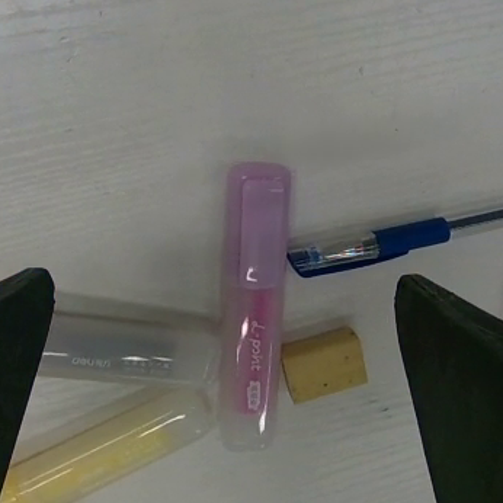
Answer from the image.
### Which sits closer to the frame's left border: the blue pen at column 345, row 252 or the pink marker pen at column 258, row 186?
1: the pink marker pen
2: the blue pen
1

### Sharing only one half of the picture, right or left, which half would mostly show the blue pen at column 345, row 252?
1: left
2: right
2

